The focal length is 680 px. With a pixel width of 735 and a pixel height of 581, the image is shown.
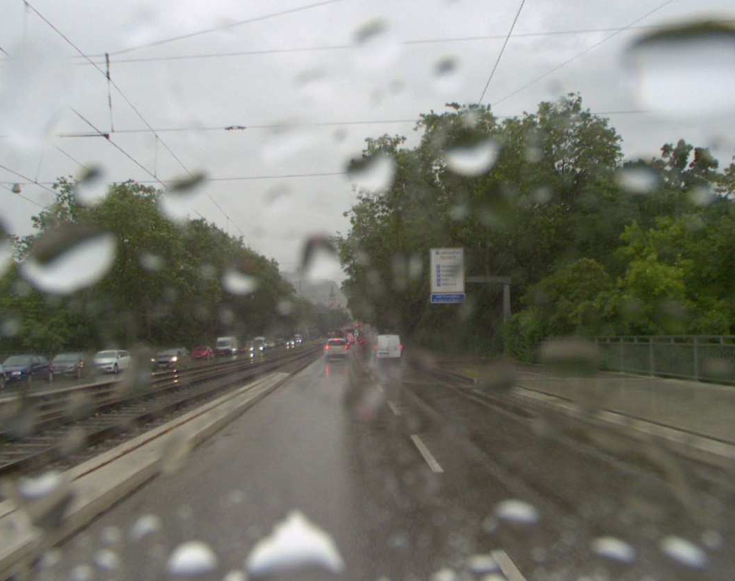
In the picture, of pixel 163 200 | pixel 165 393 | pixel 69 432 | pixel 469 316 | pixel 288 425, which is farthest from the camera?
pixel 163 200

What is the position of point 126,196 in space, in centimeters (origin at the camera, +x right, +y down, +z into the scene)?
(-2238, -843, 6218)

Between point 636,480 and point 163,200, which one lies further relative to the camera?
point 163,200

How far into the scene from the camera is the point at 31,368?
3053 centimetres

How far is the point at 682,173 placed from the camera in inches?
1595

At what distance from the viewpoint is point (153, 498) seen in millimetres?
6391

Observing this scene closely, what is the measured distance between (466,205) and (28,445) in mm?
34746

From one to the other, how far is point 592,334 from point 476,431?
14833mm

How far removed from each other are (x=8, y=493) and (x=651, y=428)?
832cm

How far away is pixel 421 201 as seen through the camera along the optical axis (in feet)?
140

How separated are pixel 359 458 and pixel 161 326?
226ft

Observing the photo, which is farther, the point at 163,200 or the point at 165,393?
the point at 163,200

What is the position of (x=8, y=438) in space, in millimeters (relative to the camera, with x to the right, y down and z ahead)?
(-5406, 2203, 9842)

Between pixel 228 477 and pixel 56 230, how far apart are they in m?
53.3

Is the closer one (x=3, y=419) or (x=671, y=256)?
(x=3, y=419)

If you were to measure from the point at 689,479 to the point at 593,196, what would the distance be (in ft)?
91.3

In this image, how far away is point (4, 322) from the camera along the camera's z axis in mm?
52213

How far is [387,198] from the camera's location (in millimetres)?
41081

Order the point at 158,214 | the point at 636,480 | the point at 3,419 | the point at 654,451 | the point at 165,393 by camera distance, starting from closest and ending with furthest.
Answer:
the point at 636,480, the point at 654,451, the point at 3,419, the point at 165,393, the point at 158,214

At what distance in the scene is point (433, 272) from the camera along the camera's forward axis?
38.8 metres

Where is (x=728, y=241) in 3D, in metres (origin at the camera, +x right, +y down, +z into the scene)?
(13.21, -1.70, 25.66)

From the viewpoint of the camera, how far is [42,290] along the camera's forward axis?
58.3m

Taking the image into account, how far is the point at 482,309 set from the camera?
41263mm
